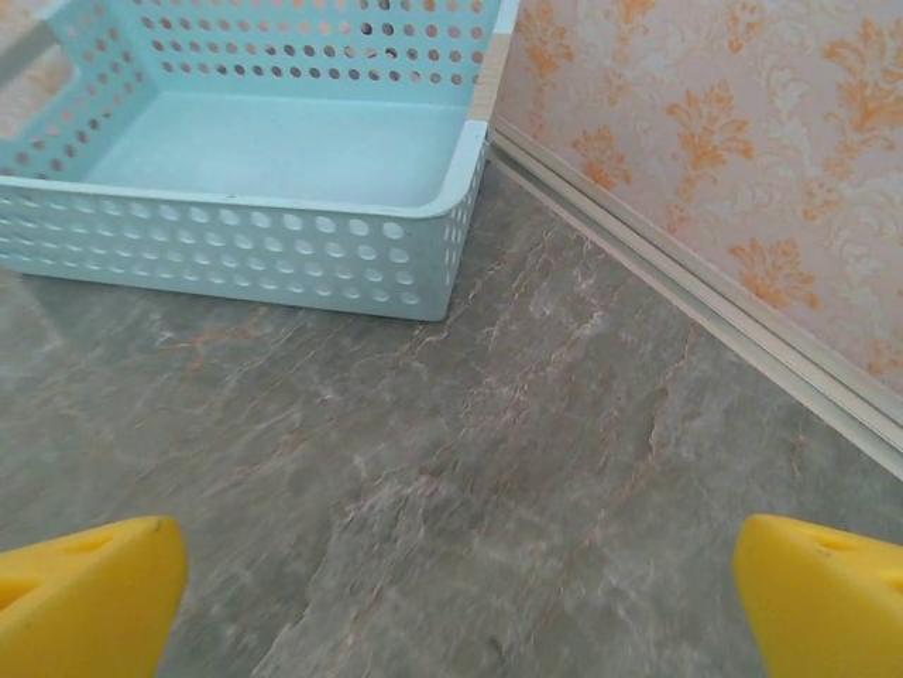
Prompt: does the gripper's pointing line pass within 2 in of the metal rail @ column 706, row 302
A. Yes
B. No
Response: B

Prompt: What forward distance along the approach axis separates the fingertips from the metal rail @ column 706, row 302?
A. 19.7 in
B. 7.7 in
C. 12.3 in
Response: B

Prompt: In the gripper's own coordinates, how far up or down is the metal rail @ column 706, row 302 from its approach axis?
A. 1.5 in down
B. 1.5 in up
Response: A

